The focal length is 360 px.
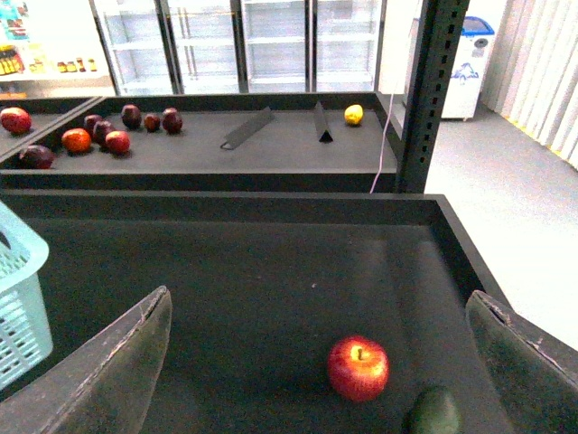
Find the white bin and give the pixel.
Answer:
[471,54]

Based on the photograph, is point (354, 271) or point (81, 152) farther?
point (81, 152)

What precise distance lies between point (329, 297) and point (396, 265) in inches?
6.51

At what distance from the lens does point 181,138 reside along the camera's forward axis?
1.310 meters

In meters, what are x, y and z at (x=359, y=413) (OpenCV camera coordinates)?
(0.092, 0.250, 0.465)

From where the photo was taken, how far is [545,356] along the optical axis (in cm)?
7.2

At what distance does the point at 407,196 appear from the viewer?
80.2cm

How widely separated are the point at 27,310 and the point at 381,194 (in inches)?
26.48

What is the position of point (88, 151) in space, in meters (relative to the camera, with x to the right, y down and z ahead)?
(-0.693, -0.241, 1.234)

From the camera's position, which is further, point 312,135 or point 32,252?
point 312,135

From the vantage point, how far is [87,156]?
1.197m

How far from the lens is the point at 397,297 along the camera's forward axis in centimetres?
64.1

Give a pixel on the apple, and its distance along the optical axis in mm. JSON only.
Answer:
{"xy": [358, 367], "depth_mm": 465}

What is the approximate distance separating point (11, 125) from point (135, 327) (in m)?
1.726

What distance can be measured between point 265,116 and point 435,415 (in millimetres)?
1235

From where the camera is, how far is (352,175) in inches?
34.88

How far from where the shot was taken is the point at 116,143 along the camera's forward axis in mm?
1192

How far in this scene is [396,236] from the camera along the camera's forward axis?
0.793 meters

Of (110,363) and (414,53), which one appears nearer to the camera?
(110,363)
